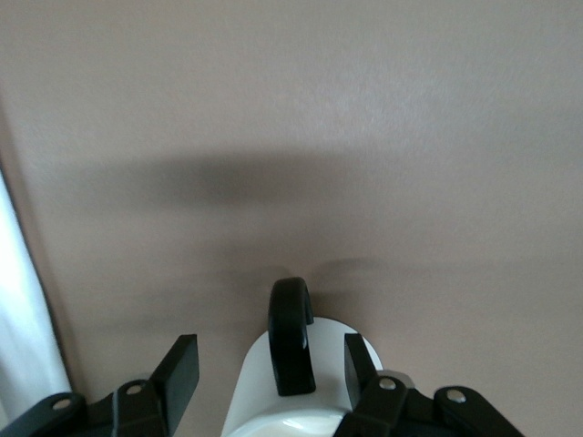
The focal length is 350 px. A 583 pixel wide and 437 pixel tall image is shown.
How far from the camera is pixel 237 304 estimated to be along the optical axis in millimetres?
217

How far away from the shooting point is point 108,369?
0.229 meters

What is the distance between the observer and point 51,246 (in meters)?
0.213

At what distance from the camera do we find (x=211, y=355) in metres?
0.224

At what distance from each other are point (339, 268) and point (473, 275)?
79 millimetres

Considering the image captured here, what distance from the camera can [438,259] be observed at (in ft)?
0.676

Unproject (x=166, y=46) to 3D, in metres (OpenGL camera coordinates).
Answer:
(-0.068, 0.093, -0.188)

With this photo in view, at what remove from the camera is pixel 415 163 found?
0.641 feet

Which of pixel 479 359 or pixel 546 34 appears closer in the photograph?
pixel 546 34

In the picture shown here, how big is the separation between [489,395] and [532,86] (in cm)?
18.7

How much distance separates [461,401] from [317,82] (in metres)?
0.158

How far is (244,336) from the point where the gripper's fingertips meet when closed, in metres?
0.062

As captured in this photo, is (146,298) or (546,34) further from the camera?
(146,298)

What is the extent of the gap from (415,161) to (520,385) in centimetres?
15.9

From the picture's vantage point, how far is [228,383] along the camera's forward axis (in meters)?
0.228

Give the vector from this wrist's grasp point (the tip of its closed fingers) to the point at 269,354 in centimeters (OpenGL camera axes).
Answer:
(-0.2, -1.0, -1.9)

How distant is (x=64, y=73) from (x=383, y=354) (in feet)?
0.812

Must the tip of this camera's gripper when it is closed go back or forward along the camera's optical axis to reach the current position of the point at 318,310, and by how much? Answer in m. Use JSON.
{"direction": "forward", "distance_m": 0.052}

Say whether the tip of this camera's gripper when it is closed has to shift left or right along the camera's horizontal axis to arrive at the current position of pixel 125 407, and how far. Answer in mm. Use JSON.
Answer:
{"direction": "left", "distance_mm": 38}

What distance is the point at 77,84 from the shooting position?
19.3cm

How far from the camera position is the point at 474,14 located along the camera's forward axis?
0.179m

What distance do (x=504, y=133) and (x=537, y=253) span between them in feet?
0.240

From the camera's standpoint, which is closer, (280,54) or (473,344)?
(280,54)

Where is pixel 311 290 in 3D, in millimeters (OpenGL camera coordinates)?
(10, -43, -213)

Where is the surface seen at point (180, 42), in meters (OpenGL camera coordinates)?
(-0.060, 0.095, -0.187)
